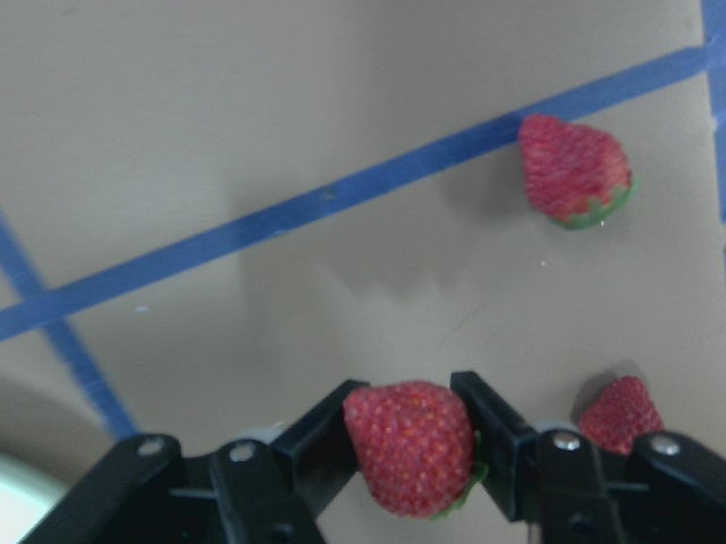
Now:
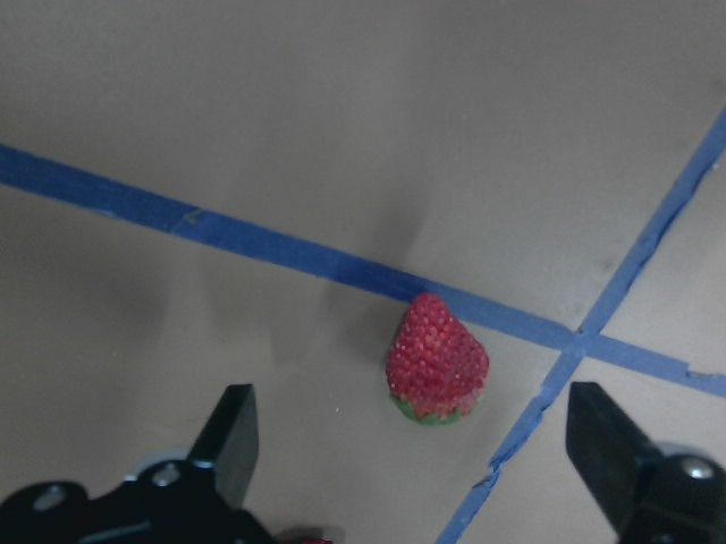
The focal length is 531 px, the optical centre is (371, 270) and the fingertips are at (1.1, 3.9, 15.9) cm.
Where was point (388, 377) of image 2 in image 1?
[545, 214]
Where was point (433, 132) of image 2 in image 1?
out of view
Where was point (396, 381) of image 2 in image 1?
[554, 211]
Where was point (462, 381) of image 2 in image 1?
[607, 169]
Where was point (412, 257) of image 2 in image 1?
[499, 98]
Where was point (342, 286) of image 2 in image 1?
[465, 164]
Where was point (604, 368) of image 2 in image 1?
out of view
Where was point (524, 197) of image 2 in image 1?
out of view
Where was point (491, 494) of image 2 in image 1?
out of view
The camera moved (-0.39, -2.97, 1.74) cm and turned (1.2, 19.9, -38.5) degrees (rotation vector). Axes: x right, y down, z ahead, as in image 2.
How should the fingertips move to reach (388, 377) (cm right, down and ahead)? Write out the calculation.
In image 1: (545, 214)
Lens distortion: small
With the camera's turn undone = (545, 214) rotated by (-1.2, -19.9, 38.5) degrees = (361, 283)
Disparity in y = 283 − 377 = -94 px
Pixels from centre = 283 − 270 = 13 px
Depth = (focal length × move down − pixels from centre × move ahead) ÷ disparity = (531 × (-2.97) − 13 × 1.74) ÷ (-94) = (-1577.07 − 22.62) ÷ (-94) = -1599.69 ÷ (-94) = 17.0 cm
Right of the camera = (x − centre x) × depth ÷ focal length = (388 − 371) × 17.0 ÷ 531 = 0.5 cm
Down from the camera = (y − centre y) × depth ÷ focal length = (377 − 270) × 17.0 ÷ 531 = 3.4 cm
Offset = (right, down, depth) − fingertips = (0.5, 3.4, 17.0) − (1.1, 3.9, 15.9) = (-0.6, -0.5, 1.1) cm
Is that point where the fingertips would close? maybe
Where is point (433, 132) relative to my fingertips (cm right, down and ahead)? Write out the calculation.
In image 1: out of view, so can't triangulate
Depth by eye ≈ 14.5 cm
Right of the camera = (x − centre x) × depth ÷ focal length = (433 − 371) × 14.5 ÷ 531 = 1.7 cm
Down from the camera = (y − centre y) × depth ÷ focal length = (132 − 270) × 14.5 ÷ 531 = -3.8 cm
Offset = (right, down, depth) − fingertips = (1.7, -3.8, 14.5) − (1.1, 3.9, 15.9) = (0.6, -7.7, -1.4) cm
Is that point where the fingertips would close? no
